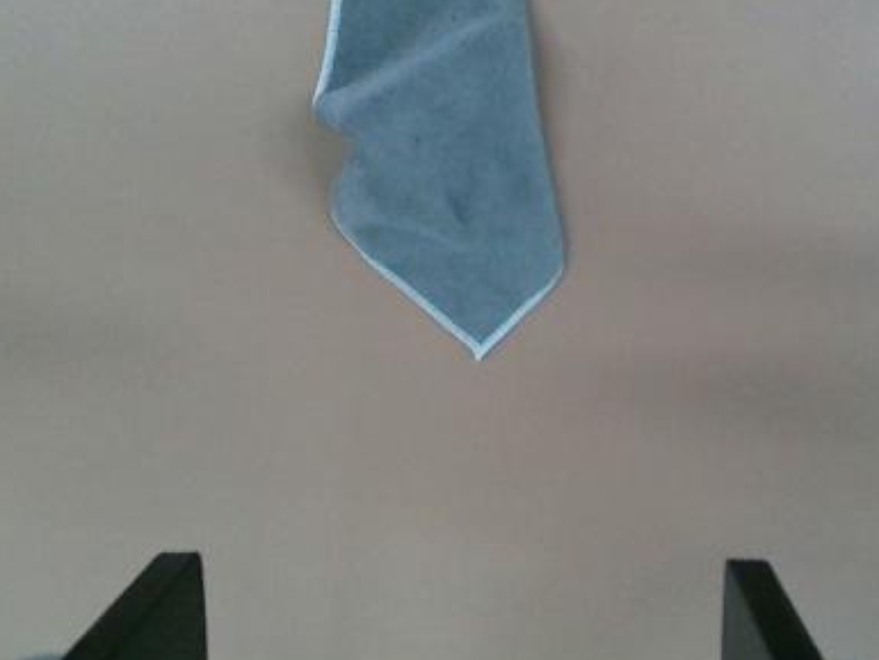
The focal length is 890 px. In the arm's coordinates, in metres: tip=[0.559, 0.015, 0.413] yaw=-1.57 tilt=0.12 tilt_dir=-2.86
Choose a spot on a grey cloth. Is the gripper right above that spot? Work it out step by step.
Grey cloth: pixel (441, 192)
Going straight down, the gripper lands at: (485, 205)
Error right in the picture ≈ -0.026 m
Error up in the picture ≈ 0.009 m
Picture right, in the arm's axes = (cos(yaw), sin(yaw)) = (cos(-1.57), sin(-1.57)) = (0.001, -1.000)
Picture up, in the arm's axes = (-sin(yaw), cos(yaw)) = (1.000, 0.001)
Move = error right × picture right + error up × picture up = -0.026 × (0.001, -1.000) + 0.009 × (1.000, 0.001) = (0.009, 0.026) m
Target = tip + move = (0.559, 0.015) + (0.009, 0.026) = (0.568, 0.041) m
Length of the move = √(0.009² + 0.026²) = 0.028 m
Lined up (within 0.02 m)? 0.028 ≥ 0.02, so no
